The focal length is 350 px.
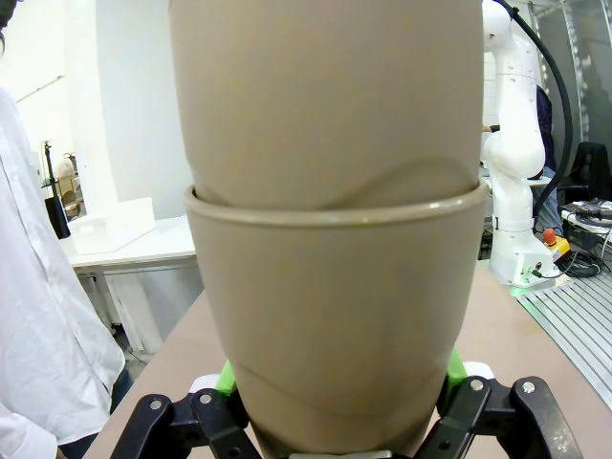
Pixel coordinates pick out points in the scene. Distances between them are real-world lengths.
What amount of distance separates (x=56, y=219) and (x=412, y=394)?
6.611 feet

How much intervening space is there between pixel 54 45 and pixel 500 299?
3.230 metres

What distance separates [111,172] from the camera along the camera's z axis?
69.74 inches

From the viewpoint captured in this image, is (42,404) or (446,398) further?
(42,404)

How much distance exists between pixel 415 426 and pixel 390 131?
0.279ft

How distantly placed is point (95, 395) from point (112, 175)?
162.5 centimetres

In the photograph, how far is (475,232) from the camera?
6.7 cm

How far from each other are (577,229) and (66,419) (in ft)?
4.871

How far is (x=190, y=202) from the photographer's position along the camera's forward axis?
70 mm

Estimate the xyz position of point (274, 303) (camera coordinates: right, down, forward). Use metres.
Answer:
(-0.006, 0.013, 0.067)

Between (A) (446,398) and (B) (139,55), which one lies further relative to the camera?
(B) (139,55)

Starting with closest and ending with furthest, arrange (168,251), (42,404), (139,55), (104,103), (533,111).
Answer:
(42,404), (533,111), (168,251), (104,103), (139,55)

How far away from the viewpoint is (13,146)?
0.401m

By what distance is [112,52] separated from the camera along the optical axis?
175.5cm

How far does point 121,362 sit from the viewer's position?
0.605 meters

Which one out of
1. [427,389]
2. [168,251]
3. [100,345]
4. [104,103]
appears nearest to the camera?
[427,389]

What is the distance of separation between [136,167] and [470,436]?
2315mm

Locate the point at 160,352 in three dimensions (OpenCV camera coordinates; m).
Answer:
(-0.234, 0.188, 0.501)

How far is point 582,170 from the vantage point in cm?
227.7

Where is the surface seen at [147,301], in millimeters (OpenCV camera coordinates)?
(-933, 392, 1875)

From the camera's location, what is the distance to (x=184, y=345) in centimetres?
51.9

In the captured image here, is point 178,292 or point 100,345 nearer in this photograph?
point 100,345

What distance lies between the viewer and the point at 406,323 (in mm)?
68
